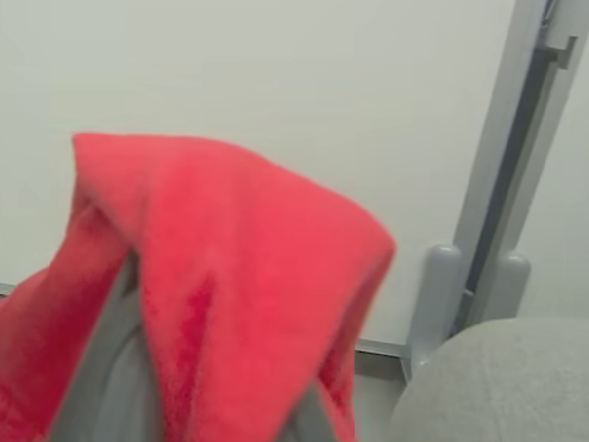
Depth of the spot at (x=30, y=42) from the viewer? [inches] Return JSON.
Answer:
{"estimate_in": 25.9}
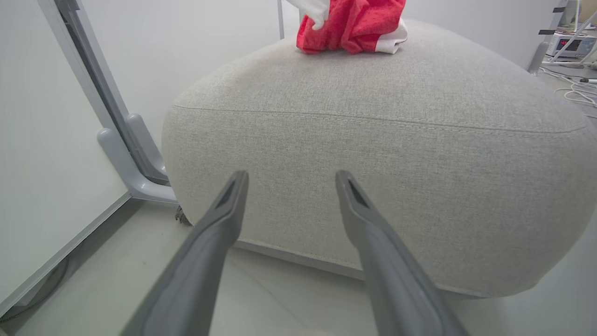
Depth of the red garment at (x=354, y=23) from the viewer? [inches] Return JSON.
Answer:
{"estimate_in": 12.0}
